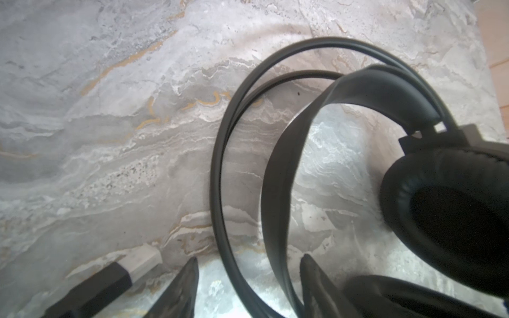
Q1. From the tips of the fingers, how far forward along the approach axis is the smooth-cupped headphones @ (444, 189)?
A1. The smooth-cupped headphones @ (444, 189): 1.7 in.

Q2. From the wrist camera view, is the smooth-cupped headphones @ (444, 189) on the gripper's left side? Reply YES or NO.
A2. NO

